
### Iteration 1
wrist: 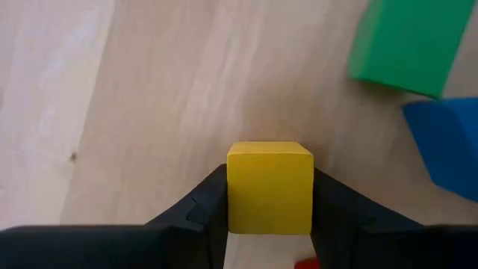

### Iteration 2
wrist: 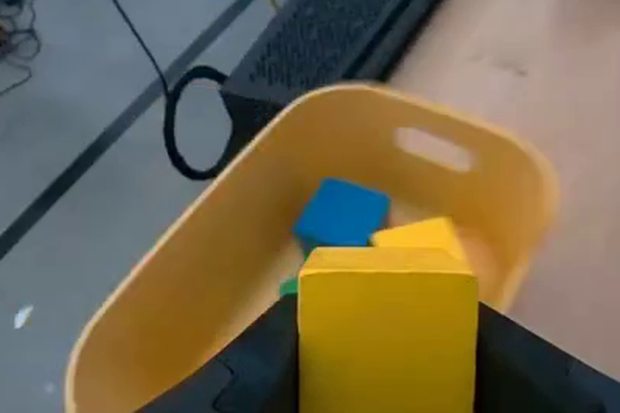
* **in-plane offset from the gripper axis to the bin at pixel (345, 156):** Left: 6 millimeters and up: 16 millimeters.

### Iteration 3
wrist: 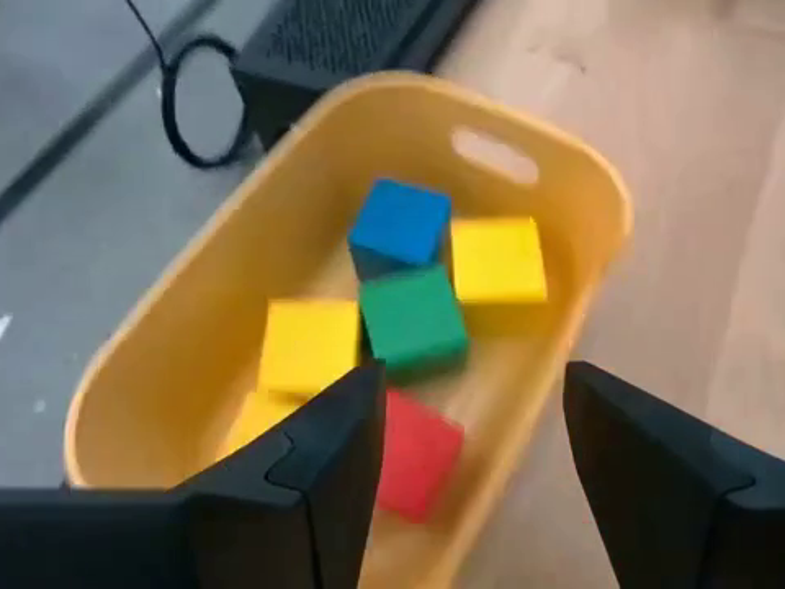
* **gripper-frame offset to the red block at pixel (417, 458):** Left: 13 millimeters, down: 35 millimeters and forward: 25 millimeters.
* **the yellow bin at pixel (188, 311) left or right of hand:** Left.
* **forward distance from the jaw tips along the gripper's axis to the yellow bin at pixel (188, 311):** 40 millimeters.

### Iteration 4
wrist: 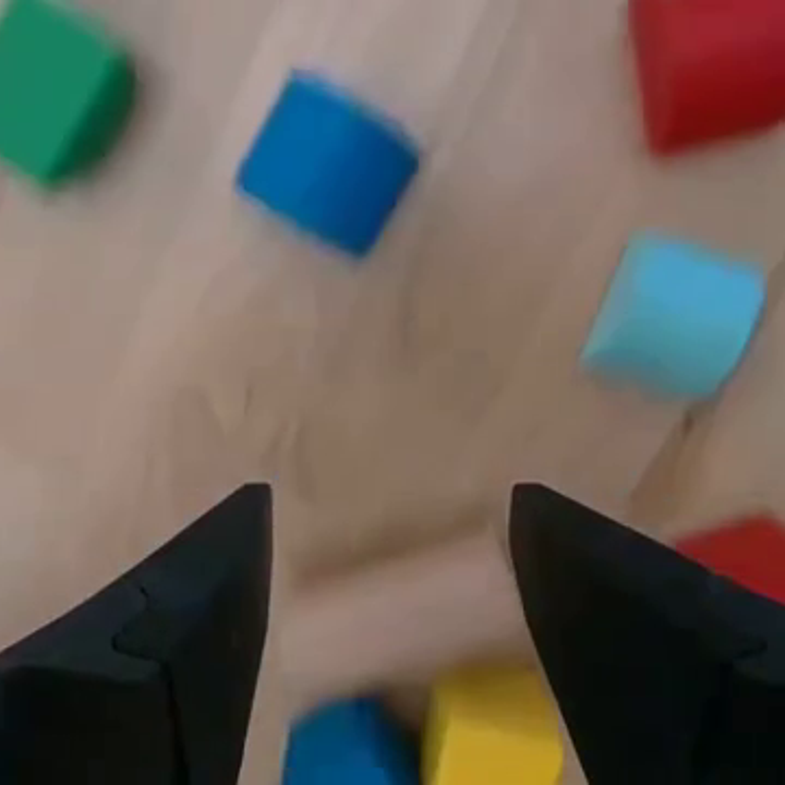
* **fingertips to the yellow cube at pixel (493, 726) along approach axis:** 41 millimeters.

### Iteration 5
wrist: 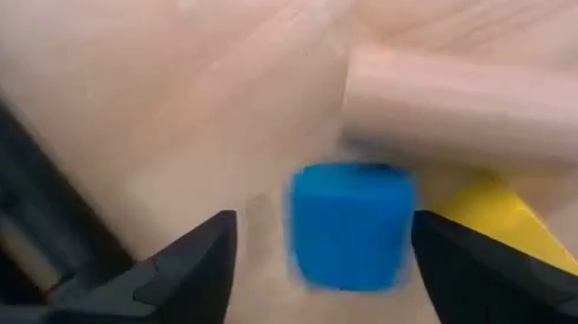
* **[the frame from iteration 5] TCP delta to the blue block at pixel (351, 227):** Right: 8 millimeters, up: 3 millimeters and back: 5 millimeters.
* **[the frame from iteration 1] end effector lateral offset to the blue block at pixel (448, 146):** Right: 63 millimeters.
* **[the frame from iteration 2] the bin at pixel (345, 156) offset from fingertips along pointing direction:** 111 millimeters.
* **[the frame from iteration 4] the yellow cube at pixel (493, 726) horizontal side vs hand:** Right.
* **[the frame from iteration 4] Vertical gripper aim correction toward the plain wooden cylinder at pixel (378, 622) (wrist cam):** Down.
